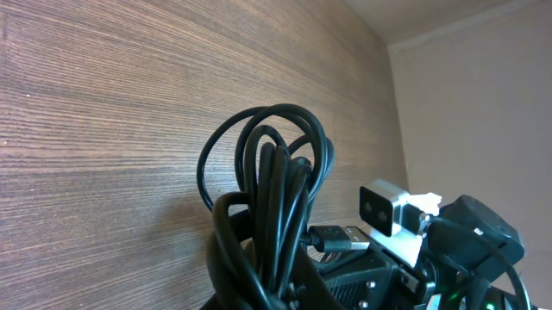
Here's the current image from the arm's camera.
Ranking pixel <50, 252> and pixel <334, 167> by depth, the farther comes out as pixel <334, 167>.
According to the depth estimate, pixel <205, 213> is 27.1 centimetres from the camera.
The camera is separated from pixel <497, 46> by 73.6 centimetres.
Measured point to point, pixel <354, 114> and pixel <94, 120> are 50.3 centimetres apart.
